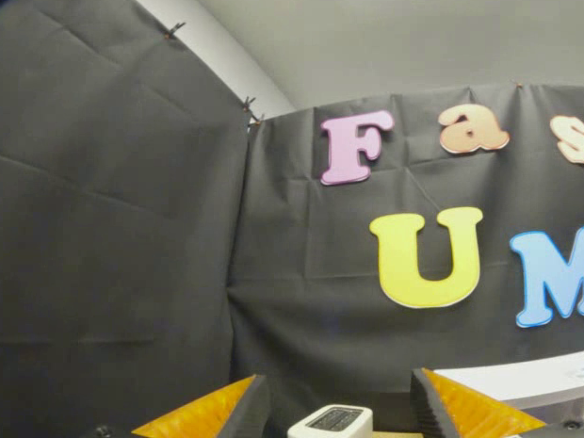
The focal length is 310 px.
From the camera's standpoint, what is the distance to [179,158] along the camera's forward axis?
3.155 ft

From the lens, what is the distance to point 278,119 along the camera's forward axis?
1408 mm

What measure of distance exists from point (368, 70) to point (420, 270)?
92.68 inches

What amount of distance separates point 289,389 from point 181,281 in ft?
1.690

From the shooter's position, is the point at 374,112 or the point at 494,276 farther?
the point at 374,112

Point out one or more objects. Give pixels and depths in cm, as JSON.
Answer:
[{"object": "microwave", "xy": [542, 381], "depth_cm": 34.3}]

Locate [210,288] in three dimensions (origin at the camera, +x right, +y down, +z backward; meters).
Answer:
(-0.273, 0.254, -0.942)

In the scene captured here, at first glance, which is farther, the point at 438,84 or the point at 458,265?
the point at 438,84

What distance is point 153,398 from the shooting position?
61.8 cm

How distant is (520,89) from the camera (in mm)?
896

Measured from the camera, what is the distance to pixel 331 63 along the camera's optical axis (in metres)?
2.424

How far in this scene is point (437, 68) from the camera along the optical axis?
208.8 cm

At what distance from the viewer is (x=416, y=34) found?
72.88 inches

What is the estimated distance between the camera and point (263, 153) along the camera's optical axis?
4.207 feet

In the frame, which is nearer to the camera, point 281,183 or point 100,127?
point 100,127

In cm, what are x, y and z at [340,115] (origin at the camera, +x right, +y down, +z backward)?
(20.2, -52.7, -125.8)

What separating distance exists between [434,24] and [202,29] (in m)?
1.833

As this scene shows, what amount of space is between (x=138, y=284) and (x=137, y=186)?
12.32 inches
